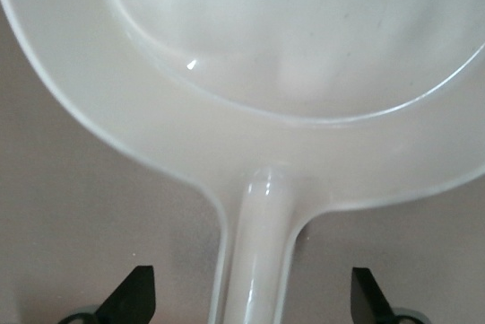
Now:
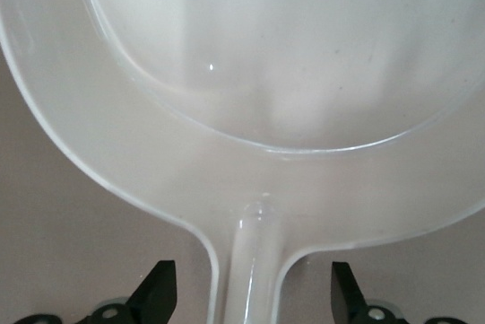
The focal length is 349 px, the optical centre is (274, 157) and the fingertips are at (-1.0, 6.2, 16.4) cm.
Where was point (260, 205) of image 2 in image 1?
[269, 171]
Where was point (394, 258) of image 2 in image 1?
[394, 233]
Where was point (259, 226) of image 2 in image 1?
[268, 192]
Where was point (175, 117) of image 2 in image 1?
[178, 81]
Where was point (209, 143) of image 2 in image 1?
[212, 110]
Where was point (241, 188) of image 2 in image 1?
[249, 152]
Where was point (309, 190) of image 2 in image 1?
[318, 155]
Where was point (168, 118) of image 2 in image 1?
[171, 82]
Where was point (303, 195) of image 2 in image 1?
[312, 159]
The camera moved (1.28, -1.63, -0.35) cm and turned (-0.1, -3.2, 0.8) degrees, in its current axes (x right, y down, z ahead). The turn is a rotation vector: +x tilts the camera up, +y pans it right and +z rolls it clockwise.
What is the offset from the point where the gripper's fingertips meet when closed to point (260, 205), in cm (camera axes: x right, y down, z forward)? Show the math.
Match in image 1: (269, 171)
Lens distortion: small
With the camera's turn undone = (269, 171) rotated by (0.1, 3.2, -0.8) degrees = (289, 170)
Disparity in y = 170 − 205 = -35 px
Pixels from centre = 170 − 157 = 13 px
Depth = (focal length × move down − pixels from centre × move ahead) ÷ disparity = (349 × (-1.63) − 13 × (-0.35)) ÷ (-35) = (-568.87 − (-4.55)) ÷ (-35) = -564.32 ÷ (-35) = 16.1 cm
Right of the camera = (x − centre x) × depth ÷ focal length = (260 − 274) × 16.1 ÷ 349 = -0.6 cm
Down from the camera = (y − centre y) × depth ÷ focal length = (205 − 157) × 16.1 ÷ 349 = 2.2 cm
Offset = (right, down, depth) − fingertips = (-0.6, 2.2, 16.1) − (-1.0, 6.2, 16.4) = (0.4, -4.0, -0.3) cm
Would closing now pinch that exact spot? no
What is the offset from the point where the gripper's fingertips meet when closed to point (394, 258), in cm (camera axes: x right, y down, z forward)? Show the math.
Match in image 1: (394, 233)
Lens distortion: small
With the camera's turn undone = (394, 233) rotated by (0.1, 3.2, -0.8) degrees = (417, 232)
Disparity in y = 232 − 258 = -26 px
Pixels from centre = 232 − 157 = 75 px
Depth = (focal length × move down − pixels from centre × move ahead) ÷ disparity = (349 × (-1.63) − 75 × (-0.35)) ÷ (-26) = (-568.87 − (-26.25)) ÷ (-26) = -542.62 ÷ (-26) = 20.9 cm
Right of the camera = (x − centre x) × depth ÷ focal length = (394 − 274) × 20.9 ÷ 349 = 7.2 cm
Down from the camera = (y − centre y) × depth ÷ focal length = (258 − 157) × 20.9 ÷ 349 = 6.0 cm
Offset = (right, down, depth) − fingertips = (7.2, 6.0, 20.9) − (-1.0, 6.2, 16.4) = (8.2, -0.2, 4.5) cm
Would closing now pinch that exact spot? no
